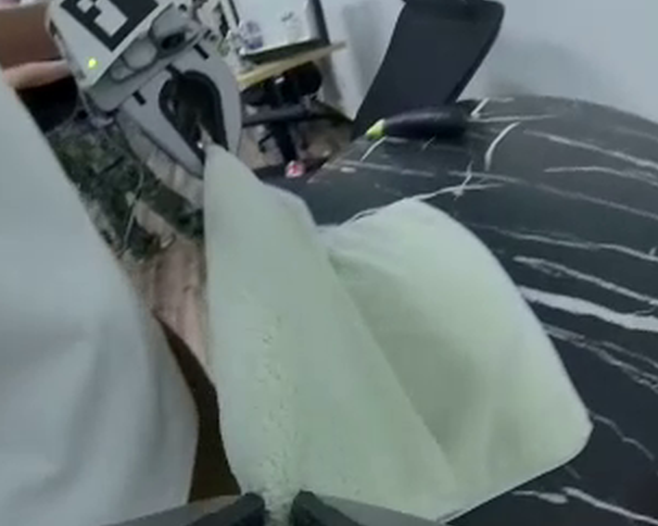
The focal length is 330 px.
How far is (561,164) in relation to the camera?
0.425m

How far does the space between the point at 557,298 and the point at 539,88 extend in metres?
0.915

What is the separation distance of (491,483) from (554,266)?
0.216m

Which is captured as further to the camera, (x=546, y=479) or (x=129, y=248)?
(x=129, y=248)

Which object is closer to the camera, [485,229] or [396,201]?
[485,229]

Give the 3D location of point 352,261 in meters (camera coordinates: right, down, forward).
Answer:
(0.025, -0.001, 0.342)

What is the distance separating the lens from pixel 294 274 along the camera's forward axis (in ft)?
0.522

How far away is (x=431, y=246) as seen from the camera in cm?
34.0

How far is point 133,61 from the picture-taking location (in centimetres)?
21.4

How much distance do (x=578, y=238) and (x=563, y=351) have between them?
14.9 centimetres

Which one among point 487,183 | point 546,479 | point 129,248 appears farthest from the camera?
point 129,248

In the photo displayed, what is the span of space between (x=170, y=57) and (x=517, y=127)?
0.523 m

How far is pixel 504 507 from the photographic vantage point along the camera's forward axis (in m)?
0.163

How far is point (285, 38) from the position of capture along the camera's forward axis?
1.331 meters

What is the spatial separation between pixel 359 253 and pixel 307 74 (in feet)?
8.243

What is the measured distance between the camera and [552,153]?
448 mm

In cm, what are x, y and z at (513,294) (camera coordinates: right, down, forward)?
(16.5, 2.3, 28.1)

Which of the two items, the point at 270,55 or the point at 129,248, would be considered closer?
the point at 270,55

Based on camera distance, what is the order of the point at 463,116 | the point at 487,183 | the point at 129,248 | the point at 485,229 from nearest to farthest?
the point at 485,229, the point at 487,183, the point at 463,116, the point at 129,248

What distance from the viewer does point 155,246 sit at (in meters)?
1.907

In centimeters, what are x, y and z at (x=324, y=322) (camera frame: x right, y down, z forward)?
(-0.2, 2.7, 15.1)

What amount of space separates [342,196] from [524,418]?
1.127 feet

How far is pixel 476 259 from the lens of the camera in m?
0.316
